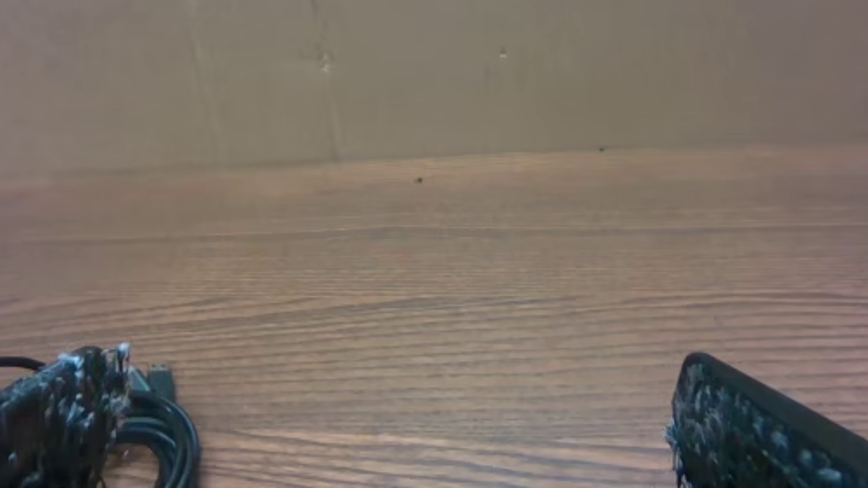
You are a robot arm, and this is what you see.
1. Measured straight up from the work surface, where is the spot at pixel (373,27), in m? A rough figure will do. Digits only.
0.15
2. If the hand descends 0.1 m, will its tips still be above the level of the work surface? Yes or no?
Yes
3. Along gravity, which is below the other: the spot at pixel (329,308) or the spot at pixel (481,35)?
spot at pixel (329,308)
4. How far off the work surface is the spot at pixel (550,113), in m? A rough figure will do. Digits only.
0.04
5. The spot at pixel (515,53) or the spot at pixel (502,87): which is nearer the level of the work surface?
spot at pixel (502,87)
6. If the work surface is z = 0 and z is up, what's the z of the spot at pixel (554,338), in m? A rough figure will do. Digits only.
0.00
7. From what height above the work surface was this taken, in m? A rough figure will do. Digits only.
0.26
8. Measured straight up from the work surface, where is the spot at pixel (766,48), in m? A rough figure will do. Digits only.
0.10
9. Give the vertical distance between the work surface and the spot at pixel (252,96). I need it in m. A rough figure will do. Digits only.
0.08
